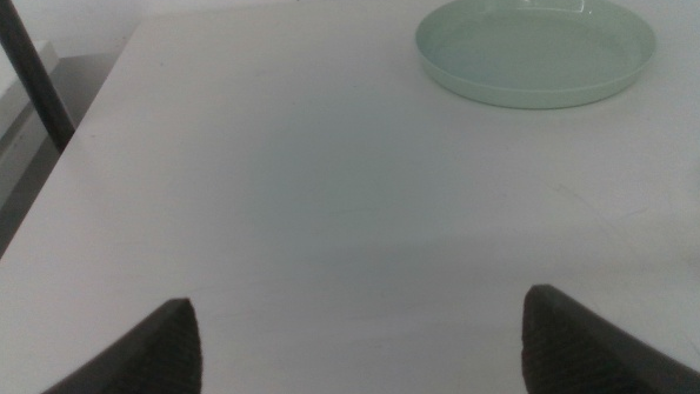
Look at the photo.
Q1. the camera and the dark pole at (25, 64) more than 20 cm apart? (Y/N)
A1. Y

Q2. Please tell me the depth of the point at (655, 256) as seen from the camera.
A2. About 26.5 cm

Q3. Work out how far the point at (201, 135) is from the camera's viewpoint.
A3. About 39.6 cm

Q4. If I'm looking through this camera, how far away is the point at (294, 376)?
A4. About 23.4 cm

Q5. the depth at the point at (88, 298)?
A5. About 28.3 cm

